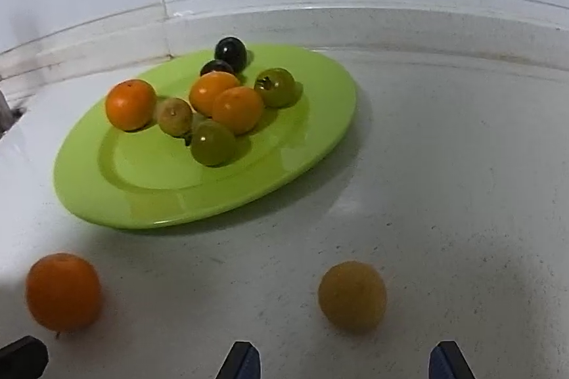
Which of the green plate @ (117, 179) and the yellow-brown round fruit @ (351, 295) is the camera farther from?
Answer:
the green plate
What width must the gripper clear to close on the yellow-brown round fruit @ (351, 295) (cm)?
Answer:
approx. 2.6 cm
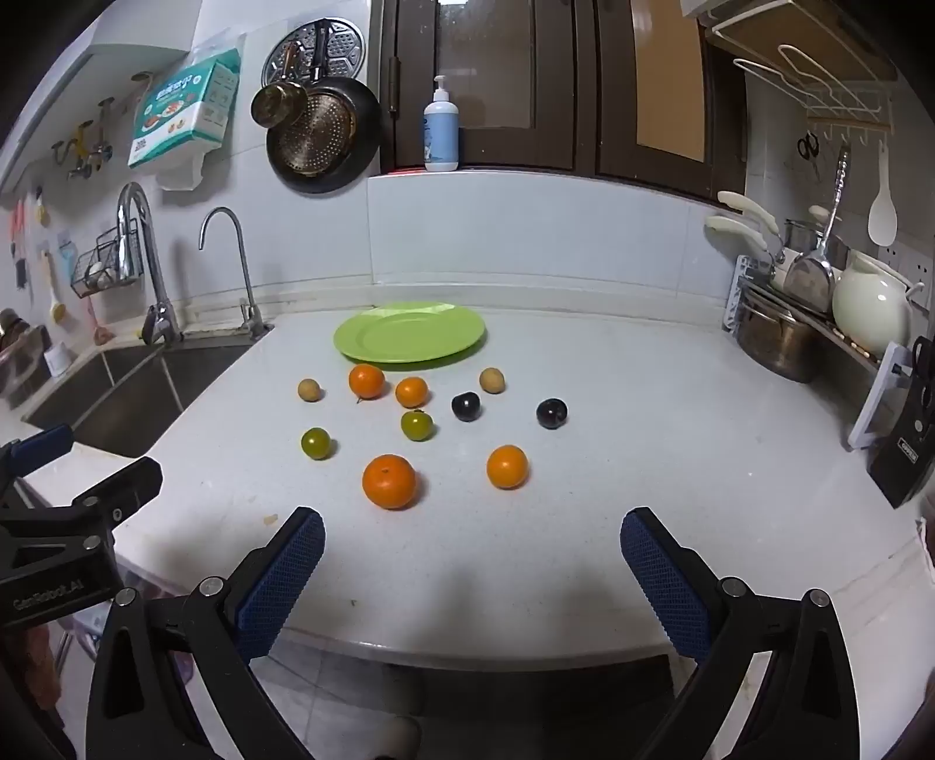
Which of the biggest orange @ (387, 481) and the green plate @ (394, 334) is the camera farther from?
Answer:
the green plate
What width must the gripper clear to close on the smaller orange @ (508, 465) (cm)?
Answer:
approx. 3.2 cm
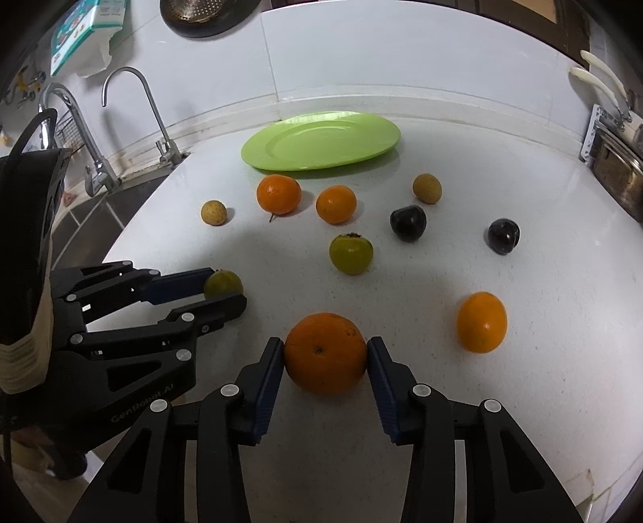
Which of the large orange @ (324, 349) and the green fruit @ (351, 251) is the camera farther from?
Answer:
the green fruit
What width must the gripper clear to close on the large orange @ (324, 349) (cm)?
Answer:
approx. 3.7 cm
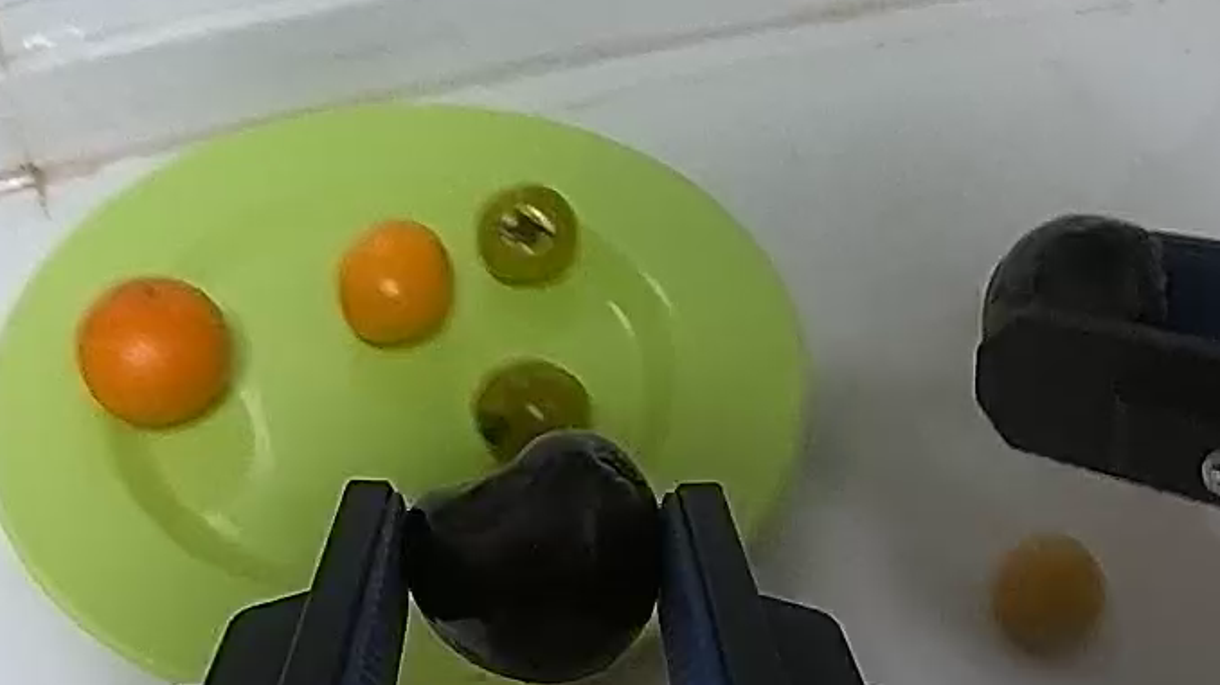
Which of the lime-green round plate @ (148, 534) and the small dark lumpy fruit @ (538, 567) is the camera farther from?
Answer:
the lime-green round plate
What width must the gripper clear to close on the small dark lumpy fruit @ (538, 567) (cm)?
Answer:
approx. 2.7 cm
